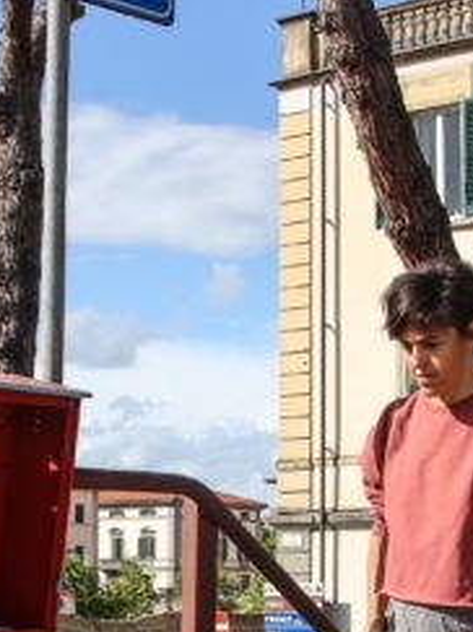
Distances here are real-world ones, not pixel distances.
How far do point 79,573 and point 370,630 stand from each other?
4815 centimetres

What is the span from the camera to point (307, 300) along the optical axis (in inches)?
1036

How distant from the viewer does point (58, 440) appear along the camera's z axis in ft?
12.8

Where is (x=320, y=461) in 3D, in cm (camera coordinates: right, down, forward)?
(136, 234, 2603)

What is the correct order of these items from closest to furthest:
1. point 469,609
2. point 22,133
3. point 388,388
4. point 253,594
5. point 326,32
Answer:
point 469,609 → point 326,32 → point 22,133 → point 388,388 → point 253,594

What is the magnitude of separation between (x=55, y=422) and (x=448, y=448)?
95 cm

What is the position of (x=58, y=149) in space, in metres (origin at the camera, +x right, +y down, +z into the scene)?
(-0.56, -0.52, 5.16)

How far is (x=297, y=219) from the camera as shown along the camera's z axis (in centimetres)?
2665

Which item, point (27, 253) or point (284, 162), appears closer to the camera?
point (27, 253)

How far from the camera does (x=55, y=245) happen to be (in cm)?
501

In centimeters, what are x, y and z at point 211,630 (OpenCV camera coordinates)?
(-7, 85, 433)

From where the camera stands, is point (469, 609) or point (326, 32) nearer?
point (469, 609)

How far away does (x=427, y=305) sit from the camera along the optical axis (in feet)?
13.1

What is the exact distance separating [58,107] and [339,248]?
21.0m

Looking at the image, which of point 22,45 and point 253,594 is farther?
point 253,594

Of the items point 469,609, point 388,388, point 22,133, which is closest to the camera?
point 469,609

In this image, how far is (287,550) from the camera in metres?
26.0

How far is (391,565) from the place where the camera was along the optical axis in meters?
4.02

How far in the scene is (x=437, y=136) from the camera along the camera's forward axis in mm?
25106

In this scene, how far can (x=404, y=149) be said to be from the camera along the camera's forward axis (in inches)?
349

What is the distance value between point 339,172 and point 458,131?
2.32 meters

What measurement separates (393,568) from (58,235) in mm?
1629

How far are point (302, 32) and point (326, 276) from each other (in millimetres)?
4125
